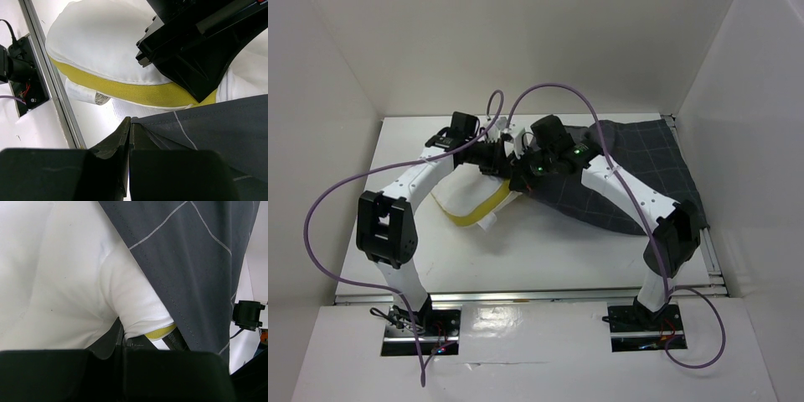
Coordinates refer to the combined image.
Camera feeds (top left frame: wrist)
Taking its longest dimension, the white care label located at (x=85, y=95) measures about 5.8 cm.
From the lens, the white care label located at (x=85, y=95) is about 21.3 cm away.
